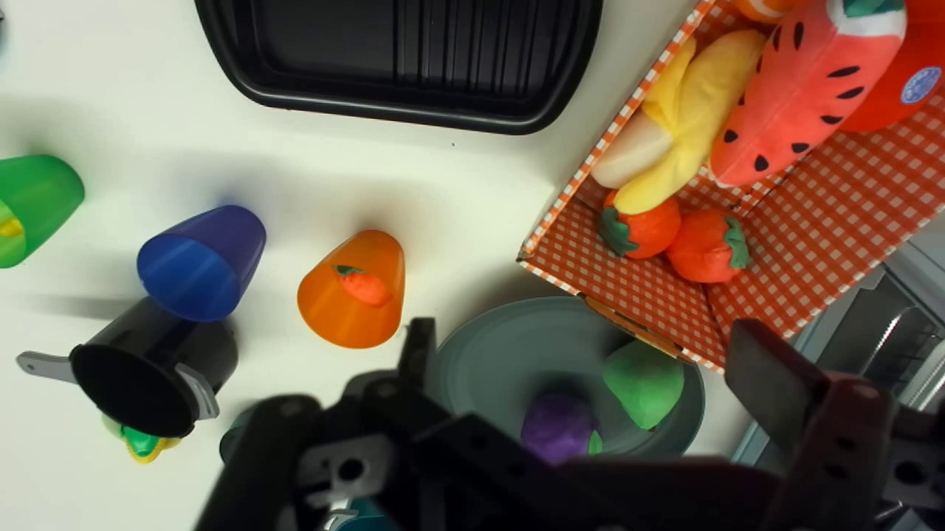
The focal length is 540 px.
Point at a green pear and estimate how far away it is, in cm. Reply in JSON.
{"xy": [646, 383], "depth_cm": 42.9}
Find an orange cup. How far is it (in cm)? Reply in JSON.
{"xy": [346, 324], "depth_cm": 43.1}
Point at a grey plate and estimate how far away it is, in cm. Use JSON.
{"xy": [484, 353], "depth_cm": 49.9}
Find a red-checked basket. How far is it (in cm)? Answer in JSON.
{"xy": [627, 296], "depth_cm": 36.5}
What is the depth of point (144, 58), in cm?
39.3
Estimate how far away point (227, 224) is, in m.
0.421
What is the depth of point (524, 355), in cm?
49.7
